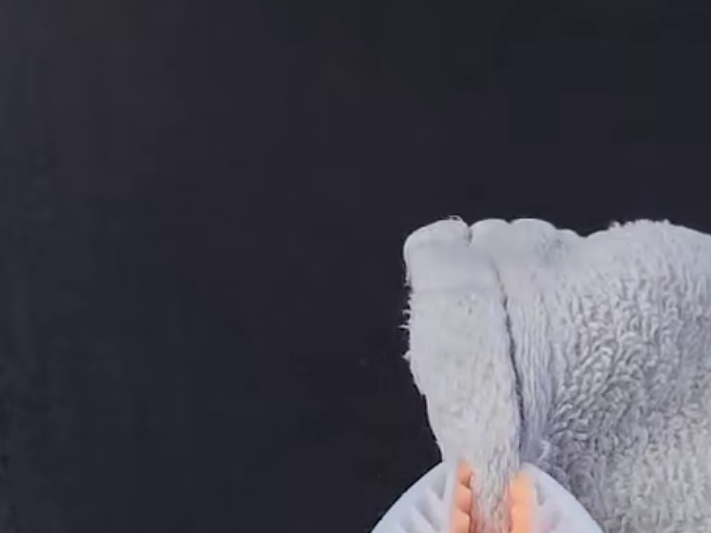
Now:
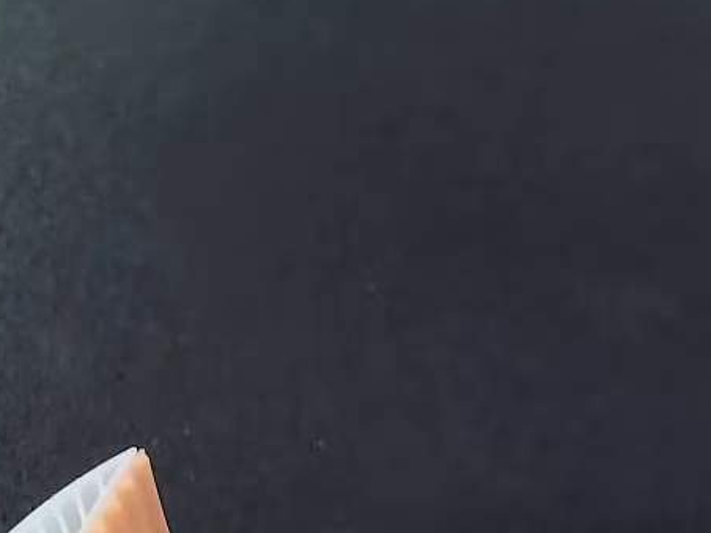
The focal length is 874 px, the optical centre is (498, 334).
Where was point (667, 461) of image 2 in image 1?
[693, 136]
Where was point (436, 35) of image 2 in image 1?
out of view
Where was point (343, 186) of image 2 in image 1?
out of view
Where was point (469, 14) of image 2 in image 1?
out of view
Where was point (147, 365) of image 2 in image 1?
[77, 100]
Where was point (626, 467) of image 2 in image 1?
[644, 143]
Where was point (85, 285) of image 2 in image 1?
[16, 41]
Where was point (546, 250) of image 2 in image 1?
out of view
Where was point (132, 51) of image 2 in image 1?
out of view
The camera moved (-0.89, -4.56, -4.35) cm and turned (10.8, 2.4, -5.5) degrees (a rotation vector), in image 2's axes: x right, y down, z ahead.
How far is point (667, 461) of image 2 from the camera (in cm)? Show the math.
Match in image 1: (693, 136)
Lens distortion: too large to triangulate
Depth by eye ≈ 27.2 cm
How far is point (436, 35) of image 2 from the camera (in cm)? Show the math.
Match in image 1: out of view, so can't triangulate
Depth by eye ≈ 36.9 cm
